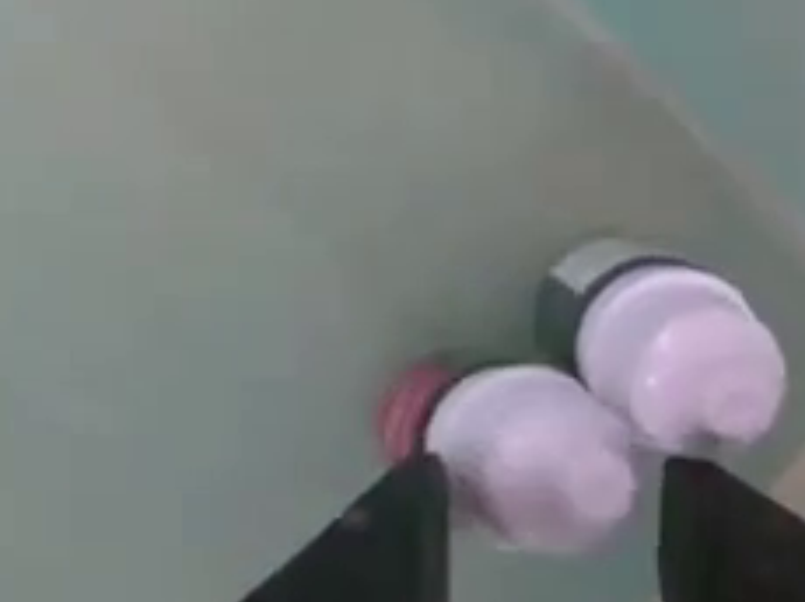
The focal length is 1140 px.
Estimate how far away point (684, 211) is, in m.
0.14
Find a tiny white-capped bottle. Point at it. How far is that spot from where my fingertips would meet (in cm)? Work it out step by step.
Where the fingertips would meet: at (573, 534), depth ≈ 10.9 cm
Tiny white-capped bottle: at (659, 334), depth ≈ 11.0 cm
Ahead = object depth − fingertip depth = 11.0 − 10.9 = 0.1 cm
Right of the fingertips ≈ 0.8 cm
Down from the fingertips ≈ -1.9 cm
Distance = √(ahead² + right² + down²) = √(0.1² + 0.8² + (-1.9)²) = 2.1 cm
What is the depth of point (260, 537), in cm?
14.1
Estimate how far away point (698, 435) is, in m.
0.11
